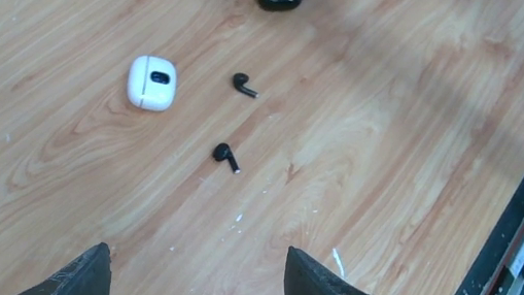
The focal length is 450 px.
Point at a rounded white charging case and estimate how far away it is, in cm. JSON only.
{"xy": [151, 82], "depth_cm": 41.4}
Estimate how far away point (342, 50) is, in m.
0.509
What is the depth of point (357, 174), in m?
0.462
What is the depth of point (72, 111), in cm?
41.3
